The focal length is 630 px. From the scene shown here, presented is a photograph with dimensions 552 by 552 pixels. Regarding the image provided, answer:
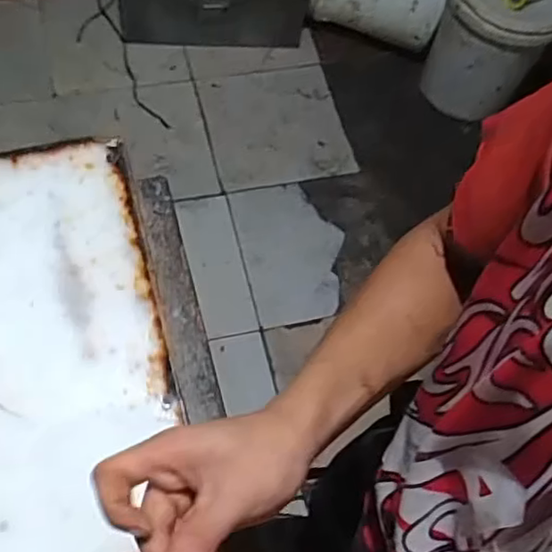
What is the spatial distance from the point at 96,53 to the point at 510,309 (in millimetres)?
1633

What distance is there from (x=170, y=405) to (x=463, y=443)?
0.23 m

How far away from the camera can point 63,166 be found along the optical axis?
57.8 centimetres

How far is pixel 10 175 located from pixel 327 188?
1178 mm

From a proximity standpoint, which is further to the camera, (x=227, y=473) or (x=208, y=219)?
(x=208, y=219)

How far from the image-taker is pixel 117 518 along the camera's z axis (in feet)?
1.00

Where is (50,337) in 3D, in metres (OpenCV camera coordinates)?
(-0.189, 0.052, 0.518)

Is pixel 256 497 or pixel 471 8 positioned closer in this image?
pixel 256 497

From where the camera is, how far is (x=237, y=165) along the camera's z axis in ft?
5.33

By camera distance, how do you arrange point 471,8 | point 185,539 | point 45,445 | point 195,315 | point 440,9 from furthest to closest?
point 440,9 > point 471,8 > point 195,315 > point 45,445 > point 185,539

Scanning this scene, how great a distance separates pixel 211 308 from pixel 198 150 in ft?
1.52

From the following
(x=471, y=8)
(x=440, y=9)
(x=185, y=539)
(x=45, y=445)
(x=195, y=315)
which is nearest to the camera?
(x=185, y=539)

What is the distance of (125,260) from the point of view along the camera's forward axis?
21.60 inches

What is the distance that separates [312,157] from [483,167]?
128.2cm

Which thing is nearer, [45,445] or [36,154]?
[45,445]

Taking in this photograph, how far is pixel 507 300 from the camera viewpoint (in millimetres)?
365

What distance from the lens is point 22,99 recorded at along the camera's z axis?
5.323ft

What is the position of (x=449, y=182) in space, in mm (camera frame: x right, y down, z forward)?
(462, -250, 1726)

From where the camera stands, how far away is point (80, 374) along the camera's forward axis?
0.51m

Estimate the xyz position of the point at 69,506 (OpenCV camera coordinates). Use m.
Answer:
(-0.158, 0.176, 0.469)

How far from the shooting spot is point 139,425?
0.49 m

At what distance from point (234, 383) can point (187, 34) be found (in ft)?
3.24

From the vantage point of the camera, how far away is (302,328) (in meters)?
1.49
